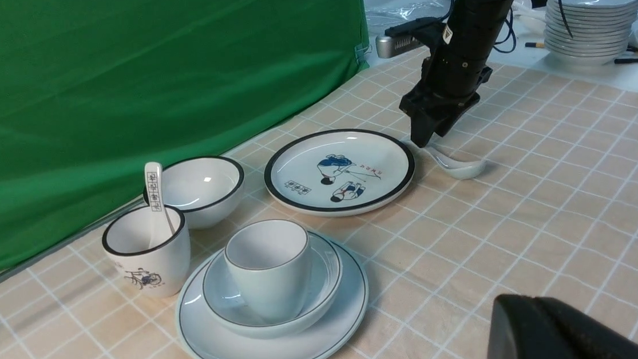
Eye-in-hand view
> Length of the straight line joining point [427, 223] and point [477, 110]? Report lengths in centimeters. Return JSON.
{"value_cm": 28.3}
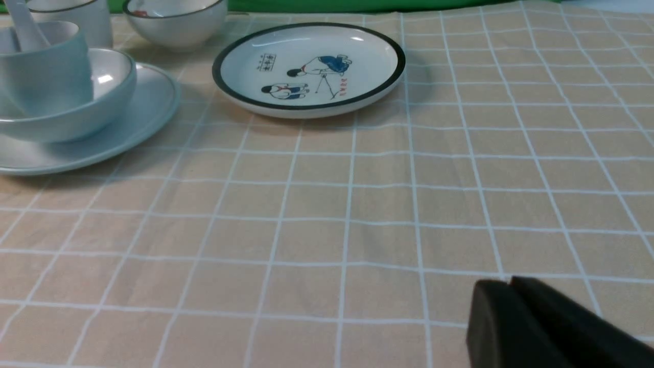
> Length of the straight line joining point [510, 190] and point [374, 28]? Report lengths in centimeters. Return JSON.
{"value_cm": 31.5}
